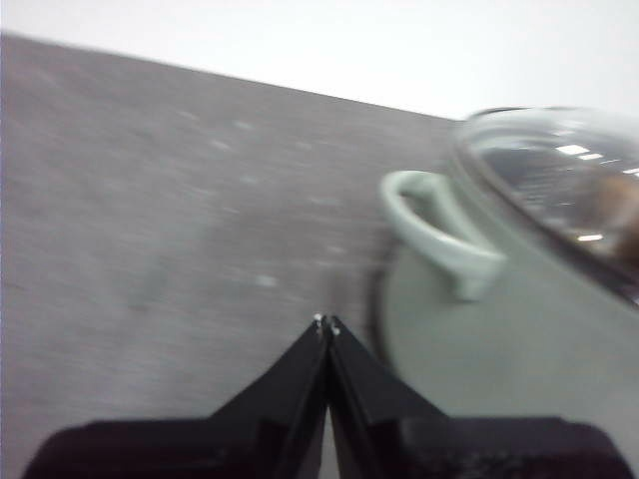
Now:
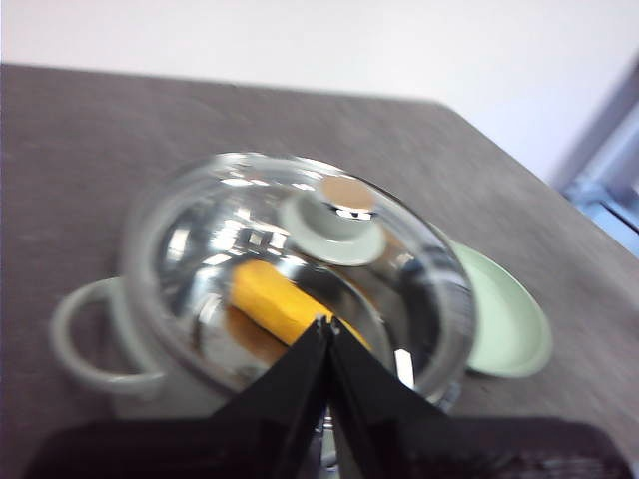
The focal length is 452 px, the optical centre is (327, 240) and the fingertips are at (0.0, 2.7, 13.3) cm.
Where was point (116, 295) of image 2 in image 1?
[439, 187]
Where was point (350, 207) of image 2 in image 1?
out of view
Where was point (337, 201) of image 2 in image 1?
out of view
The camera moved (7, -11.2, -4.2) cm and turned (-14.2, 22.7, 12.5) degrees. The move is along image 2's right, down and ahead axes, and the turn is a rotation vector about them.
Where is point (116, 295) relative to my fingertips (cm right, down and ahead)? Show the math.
Match in image 1: (439, 187)
Lens distortion: small
Without the rotation = (439, 187) rotated by (14.2, -22.7, -12.5) degrees = (231, 64)
Disparity in y = 64 - 295 = -231 px
Pixels from centre = 64 - 240 = -176 px
Depth = (focal length · move down - pixels from centre · move ahead) / disparity = (452 · (-11.2) - (-176) · (-4.2)) / (-231) = (-5062.4 - 739.2) / (-231) = -5801.6 / (-231) = 25.1 cm
Right of the camera = (x - centre x) · depth / focal length = (116 - 327) · 25.1 / 452 = -11.7 cm
Down from the camera = (y - centre y) · depth / focal length = (295 - 240) · 25.1 / 452 = 3.1 cm
From the fingertips = (right, down, depth) - fingertips = (-11.7, 3.1, 25.1) - (0.0, 2.7, 13.3) = (-11.7, 0.4, 11.8) cm
Would closing now pinch that exact spot? no
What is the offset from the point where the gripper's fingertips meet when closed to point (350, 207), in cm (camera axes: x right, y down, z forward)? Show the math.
Match in image 1: out of view, so can't triangulate
Estimated depth ≈ 26.6 cm
Right of the camera = (x - centre x) · depth / focal length = (350 - 327) · 26.6 / 452 = 1.4 cm
Down from the camera = (y - centre y) · depth / focal length = (207 - 240) · 26.6 / 452 = -1.9 cm
From the fingertips = (right, down, depth) - fingertips = (1.4, -1.9, 26.6) - (0.0, 2.7, 13.3) = (1.4, -4.6, 13.3) cm
Would closing now pinch that exact spot? no
